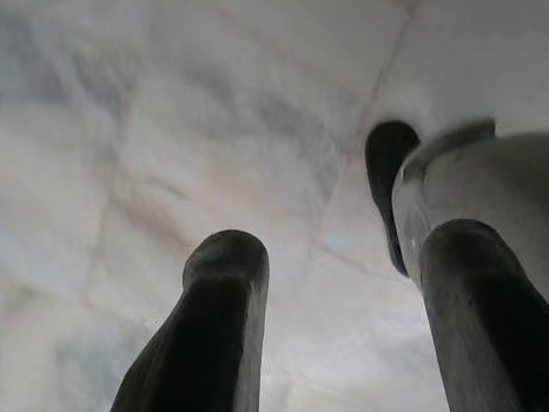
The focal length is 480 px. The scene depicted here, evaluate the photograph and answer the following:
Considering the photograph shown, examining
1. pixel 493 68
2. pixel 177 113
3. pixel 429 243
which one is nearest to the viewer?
pixel 429 243

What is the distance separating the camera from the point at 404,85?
1.752 feet

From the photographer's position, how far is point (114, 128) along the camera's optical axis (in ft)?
1.975

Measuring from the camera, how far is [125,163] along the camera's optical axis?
0.608m

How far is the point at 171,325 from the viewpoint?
7.0 cm

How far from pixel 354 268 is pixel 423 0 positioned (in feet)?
1.027

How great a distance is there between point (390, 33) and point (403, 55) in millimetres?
28

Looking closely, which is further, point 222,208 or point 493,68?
point 222,208

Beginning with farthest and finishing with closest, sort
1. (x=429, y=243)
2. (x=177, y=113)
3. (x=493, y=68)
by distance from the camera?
(x=177, y=113) → (x=493, y=68) → (x=429, y=243)

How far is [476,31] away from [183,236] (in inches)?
16.34

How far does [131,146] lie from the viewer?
1.978ft

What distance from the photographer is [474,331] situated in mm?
70

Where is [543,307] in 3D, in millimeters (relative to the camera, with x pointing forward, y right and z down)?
(68, 40, 15)

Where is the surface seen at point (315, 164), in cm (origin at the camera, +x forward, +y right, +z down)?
(56.8, 4.8, -4.9)

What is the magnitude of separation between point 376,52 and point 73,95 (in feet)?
1.190

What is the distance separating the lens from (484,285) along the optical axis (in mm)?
74

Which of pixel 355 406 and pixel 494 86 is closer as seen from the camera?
pixel 494 86

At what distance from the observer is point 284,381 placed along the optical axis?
0.627 m

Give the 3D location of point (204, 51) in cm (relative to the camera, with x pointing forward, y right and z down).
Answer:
(56.6, -7.9, -17.7)

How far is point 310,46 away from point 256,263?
49.4cm

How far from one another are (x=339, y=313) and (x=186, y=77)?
340 mm

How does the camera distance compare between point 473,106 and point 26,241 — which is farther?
point 26,241

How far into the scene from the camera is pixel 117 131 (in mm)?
602
